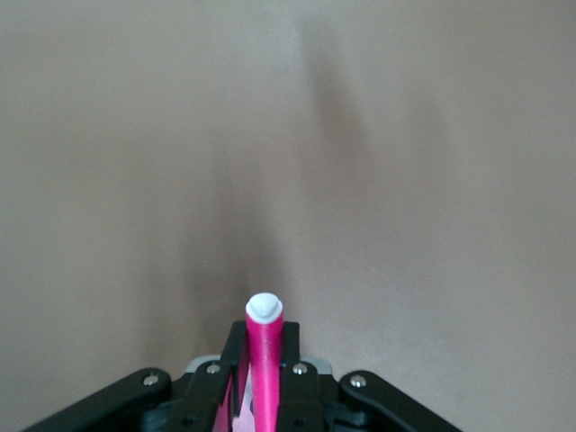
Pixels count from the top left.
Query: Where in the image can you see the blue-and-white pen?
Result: I can't tell, because I don't see any blue-and-white pen.
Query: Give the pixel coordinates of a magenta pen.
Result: (x=265, y=360)
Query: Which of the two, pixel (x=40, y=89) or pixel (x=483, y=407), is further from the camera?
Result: It's pixel (x=40, y=89).
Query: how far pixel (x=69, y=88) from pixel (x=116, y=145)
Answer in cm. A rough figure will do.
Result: 9 cm or so.
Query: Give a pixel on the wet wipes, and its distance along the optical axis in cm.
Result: I don't see the wet wipes anywhere in the frame.
